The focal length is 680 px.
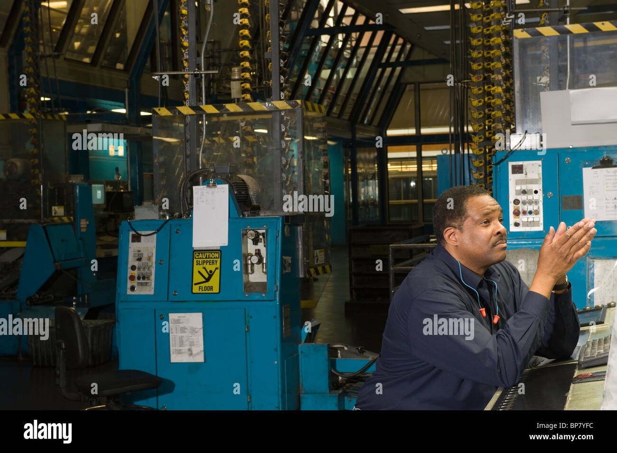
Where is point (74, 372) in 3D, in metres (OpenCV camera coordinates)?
(-2.38, 1.48, 6.90)

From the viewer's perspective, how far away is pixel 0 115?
30.1ft

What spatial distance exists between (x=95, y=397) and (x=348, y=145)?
19.7 m

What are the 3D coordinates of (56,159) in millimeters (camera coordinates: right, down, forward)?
(-3393, -902, 9148)

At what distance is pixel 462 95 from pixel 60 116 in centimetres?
526

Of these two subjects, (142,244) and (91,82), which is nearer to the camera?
(142,244)

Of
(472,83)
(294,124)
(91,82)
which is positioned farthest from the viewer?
(91,82)

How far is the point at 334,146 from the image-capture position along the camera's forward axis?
22312 millimetres

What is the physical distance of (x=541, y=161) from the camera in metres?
4.72

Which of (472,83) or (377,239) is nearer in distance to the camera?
(472,83)

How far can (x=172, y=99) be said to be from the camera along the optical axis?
49.6 feet

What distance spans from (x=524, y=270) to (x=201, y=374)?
2.37 metres

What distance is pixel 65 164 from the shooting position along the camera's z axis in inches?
365

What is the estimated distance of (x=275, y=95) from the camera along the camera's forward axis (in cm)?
614

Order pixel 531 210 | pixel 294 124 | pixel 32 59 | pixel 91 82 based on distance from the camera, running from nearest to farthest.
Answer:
pixel 531 210 < pixel 294 124 < pixel 32 59 < pixel 91 82

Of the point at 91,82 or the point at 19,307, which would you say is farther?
the point at 91,82

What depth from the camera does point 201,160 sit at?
17.4ft

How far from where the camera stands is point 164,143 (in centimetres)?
629

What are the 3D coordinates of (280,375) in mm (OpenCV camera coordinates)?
(-185, 996, 4523)

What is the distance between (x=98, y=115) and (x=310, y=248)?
8.27 metres

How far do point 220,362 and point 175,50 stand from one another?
40.2ft

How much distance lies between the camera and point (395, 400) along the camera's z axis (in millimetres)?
2441
